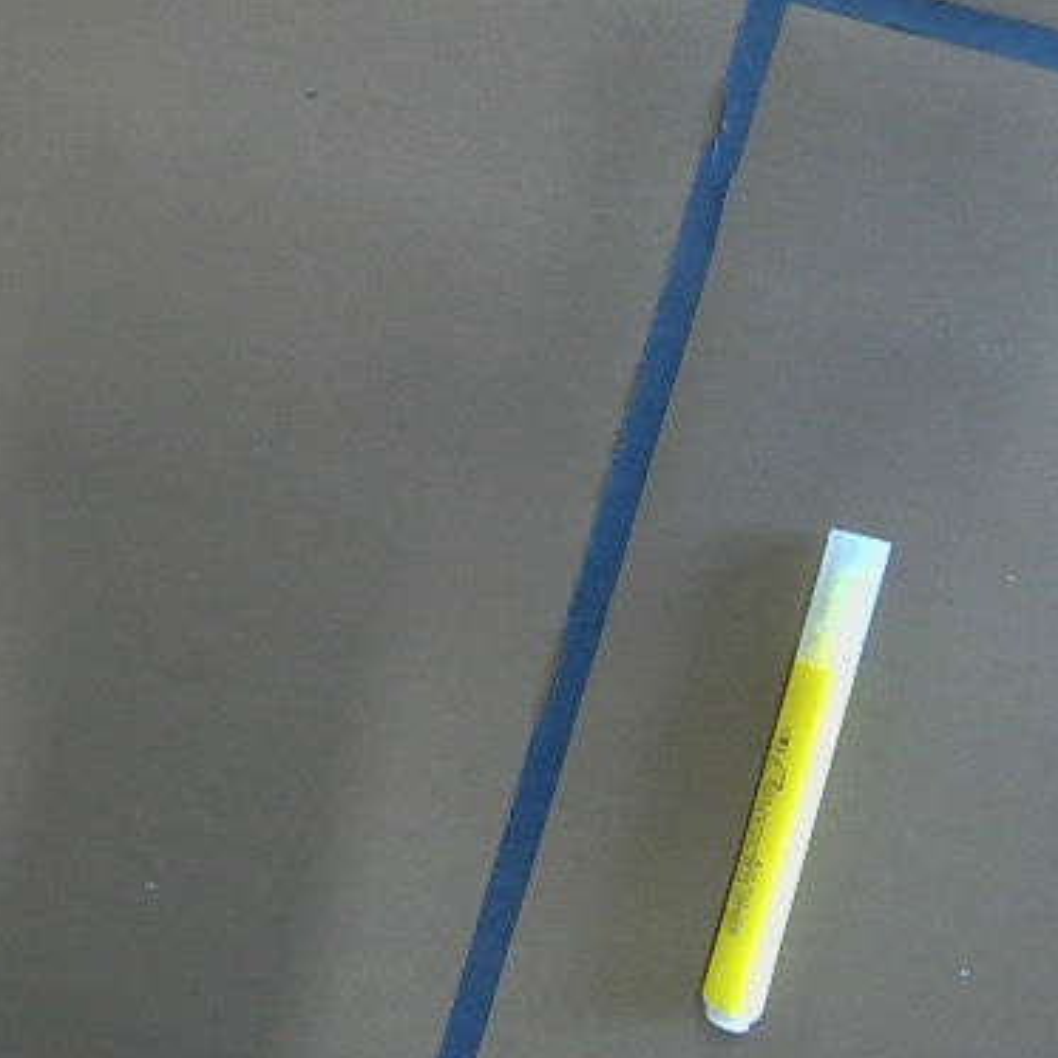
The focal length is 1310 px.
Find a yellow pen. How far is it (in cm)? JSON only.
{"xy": [849, 577], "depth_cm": 33.5}
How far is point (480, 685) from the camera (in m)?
0.35
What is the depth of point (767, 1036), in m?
0.35
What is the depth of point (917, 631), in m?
0.34
